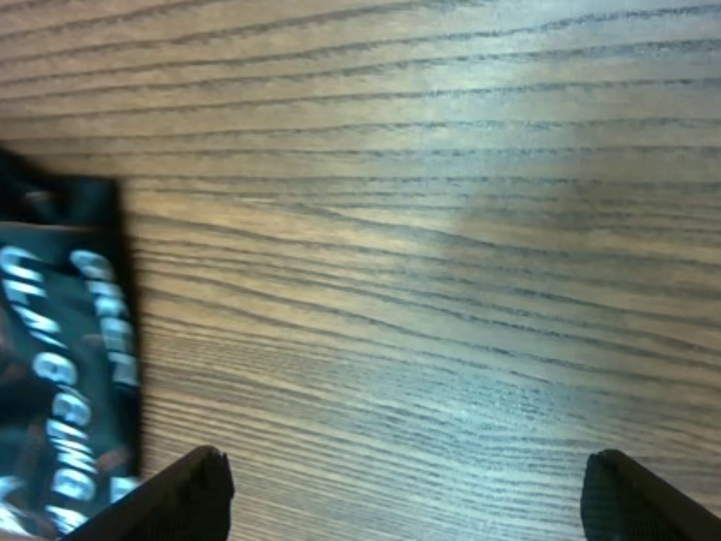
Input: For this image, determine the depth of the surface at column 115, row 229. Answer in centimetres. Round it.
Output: 22 cm
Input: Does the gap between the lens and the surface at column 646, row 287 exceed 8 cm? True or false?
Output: true
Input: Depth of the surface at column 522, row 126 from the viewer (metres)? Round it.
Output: 0.16 m
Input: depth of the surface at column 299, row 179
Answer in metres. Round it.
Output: 0.19 m
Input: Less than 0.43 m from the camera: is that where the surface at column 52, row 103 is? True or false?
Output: true
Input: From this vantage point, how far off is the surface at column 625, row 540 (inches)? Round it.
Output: 3 in
